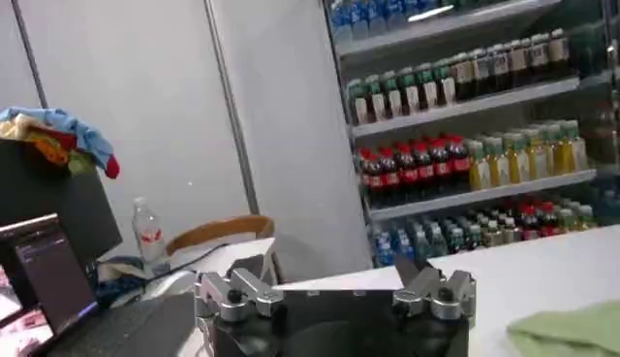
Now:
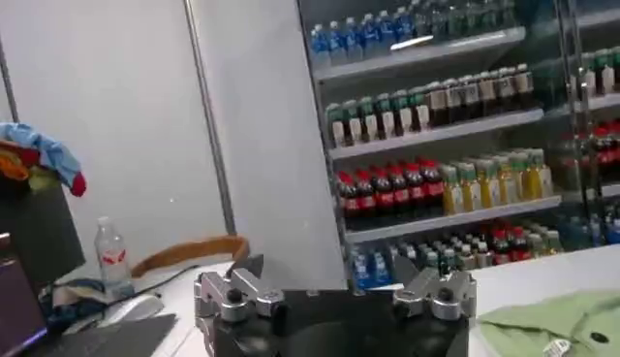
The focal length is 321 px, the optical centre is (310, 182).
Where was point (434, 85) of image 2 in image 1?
[460, 57]
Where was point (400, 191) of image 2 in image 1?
[425, 167]
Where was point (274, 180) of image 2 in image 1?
[295, 160]
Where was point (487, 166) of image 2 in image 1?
[516, 139]
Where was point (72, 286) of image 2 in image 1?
[113, 263]
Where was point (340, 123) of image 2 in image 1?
[363, 99]
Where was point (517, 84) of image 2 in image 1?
[551, 52]
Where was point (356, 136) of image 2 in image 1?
[379, 112]
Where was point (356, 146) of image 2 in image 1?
[379, 122]
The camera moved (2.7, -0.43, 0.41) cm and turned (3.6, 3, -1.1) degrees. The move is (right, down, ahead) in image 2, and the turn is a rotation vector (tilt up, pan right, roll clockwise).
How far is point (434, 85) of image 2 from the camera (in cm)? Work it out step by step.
Match in image 1: (460, 57)
Lens distortion: small
With the camera's turn undone = (460, 57) rotated by (-3.6, -3, 1.1) degrees = (439, 85)
Parallax in x = 439 - 434 = 5 px, too small to triangulate
Depth by eye ≈ 132.9 cm
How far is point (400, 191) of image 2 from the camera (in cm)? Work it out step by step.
Match in image 1: (425, 167)
Lens distortion: small
With the camera's turn undone = (425, 167) rotated by (-3.6, -3, 1.1) degrees = (406, 189)
Parallax in x = 406 - 400 = 6 px, too small to triangulate
Depth by eye ≈ 132.9 cm
